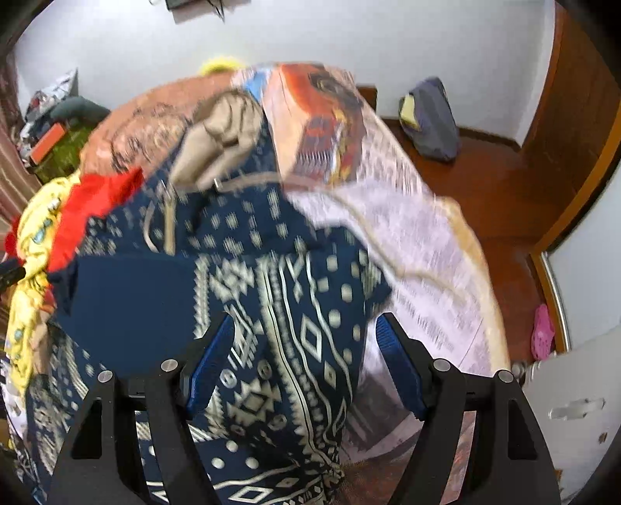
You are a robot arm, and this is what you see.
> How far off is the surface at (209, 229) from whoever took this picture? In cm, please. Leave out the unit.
22.6
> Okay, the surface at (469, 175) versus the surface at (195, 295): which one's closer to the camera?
surface at (195, 295)
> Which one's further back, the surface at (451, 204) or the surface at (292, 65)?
surface at (292, 65)
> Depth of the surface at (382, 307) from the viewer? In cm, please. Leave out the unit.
17.4
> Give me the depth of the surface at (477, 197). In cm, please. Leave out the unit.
93.3
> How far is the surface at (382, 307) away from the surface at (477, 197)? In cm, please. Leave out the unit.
115.9
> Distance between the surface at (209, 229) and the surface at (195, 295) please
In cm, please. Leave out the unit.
6.9
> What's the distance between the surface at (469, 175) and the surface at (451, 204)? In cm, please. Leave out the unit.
110.2
